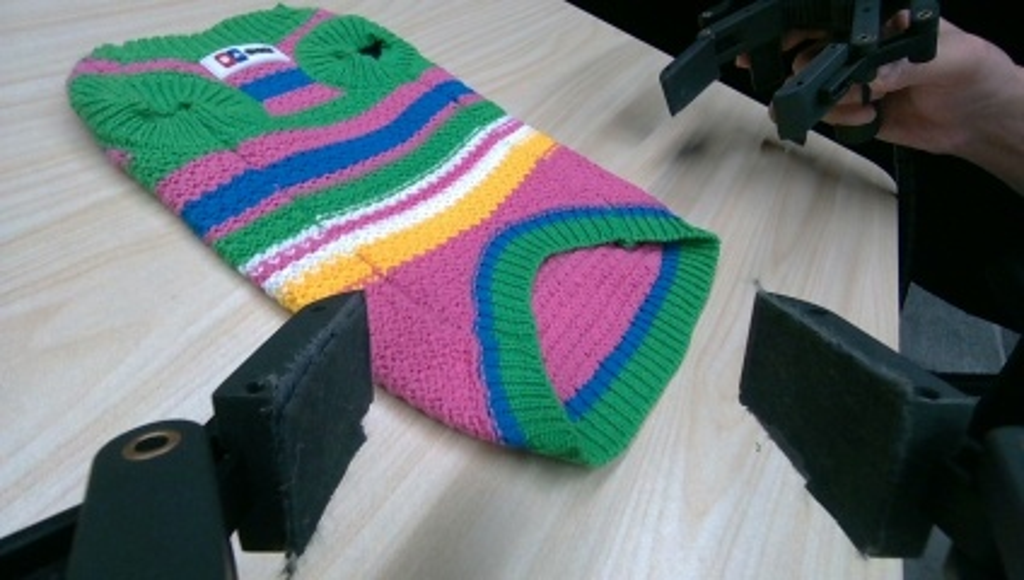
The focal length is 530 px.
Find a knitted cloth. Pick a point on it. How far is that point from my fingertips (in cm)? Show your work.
Where the fingertips would meet: at (556, 325), depth ~ 11.4 cm
Knitted cloth: at (356, 180), depth ~ 21.1 cm
Forward = object depth - fingertip depth = 21.1 - 11.4 = 9.7 cm
Right of the fingertips ~ -7.3 cm
Down from the fingertips ~ -5.2 cm
Distance = sqrt(forward**2 + right**2 + down**2) = sqrt(9.7**2 + (-7.3)**2 + (-5.2)**2) = 13.2 cm
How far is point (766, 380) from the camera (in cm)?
9.2
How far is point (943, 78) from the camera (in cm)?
27.7
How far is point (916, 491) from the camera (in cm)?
6.7
